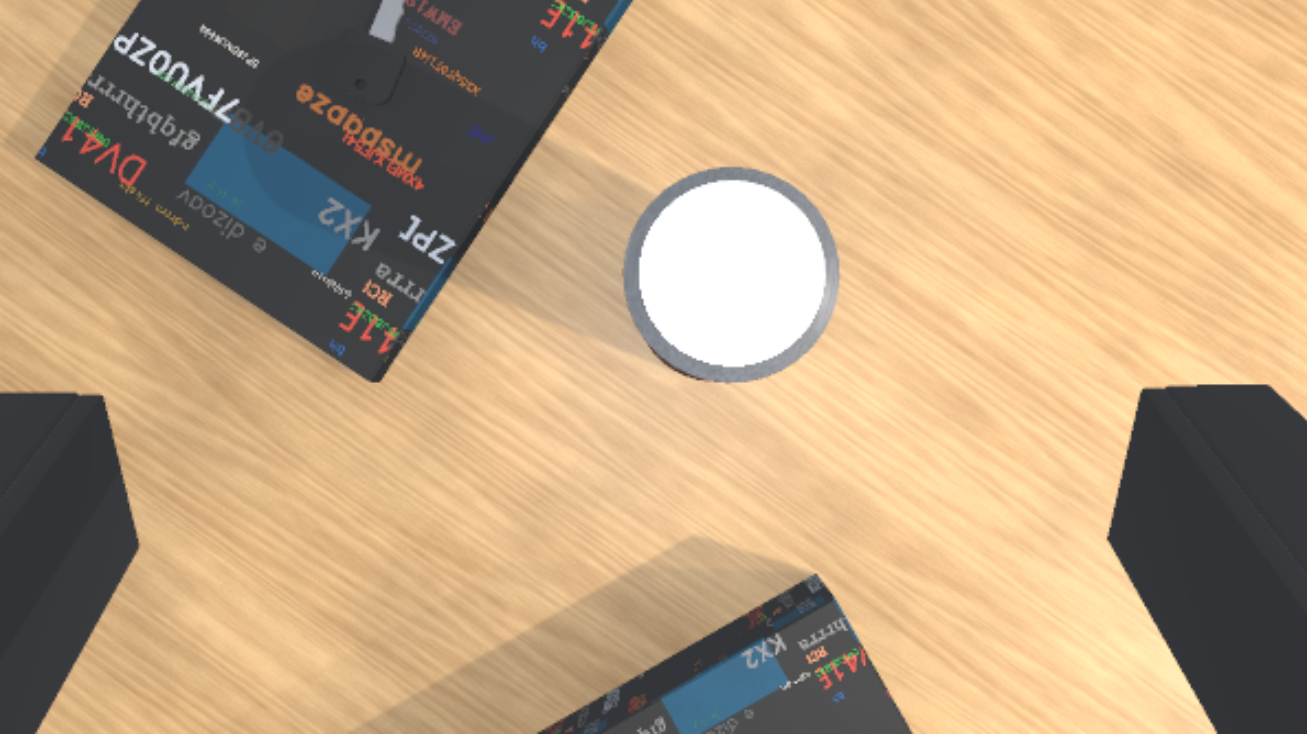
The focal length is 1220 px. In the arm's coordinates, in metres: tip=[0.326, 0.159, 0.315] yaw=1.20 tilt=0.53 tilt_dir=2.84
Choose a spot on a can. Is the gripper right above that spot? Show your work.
Can: pixel (730, 275)
Spot straight below the gripper: (658, 398)
Gap right in the picture ≈ 0.019 m
Gap up in the picture ≈ 0.032 m
Picture right, in the arm's axes = (cos(yaw), sin(yaw)) = (cos(1.20), sin(1.20)) = (0.362, 0.932)
Picture up, in the arm's axes = (-sin(yaw), cos(yaw)) = (-0.932, 0.362)
Move = gap right × picture right + gap up × picture up = 0.019 × (0.362, 0.932) + 0.032 × (-0.932, 0.362) = (-0.023, 0.029) m
Goal = tip + move = (0.326, 0.159) + (-0.023, 0.029) = (0.303, 0.188) m
Distance to move = √((-0.023)² + 0.029²) = 0.037 m
Lined up (within 0.02 m)? 0.037 ≥ 0.02, so no
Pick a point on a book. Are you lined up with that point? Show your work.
Book: pixel (317, 161)
Spot straight below the gripper: (658, 398)
Gap right in the picture ≈ -0.117 m
Gap up in the picture ≈ 0.082 m
Picture right, in the arm's axes = (cos(yaw), sin(yaw)) = (cos(1.20), sin(1.20)) = (0.362, 0.932)
Picture up, in the arm's axes = (-sin(yaw), cos(yaw)) = (-0.932, 0.362)
Move = gap right × picture right + gap up × picture up = -0.117 × (0.362, 0.932) + 0.082 × (-0.932, 0.362) = (-0.119, -0.079) m
Goal = tip + move = (0.326, 0.159) + (-0.119, -0.079) = (0.207, 0.080) m
Distance to move = √((-0.119)² + (-0.079)²) = 0.143 m
Lined up (within 0.02 m)? 0.143 ≥ 0.02, so no
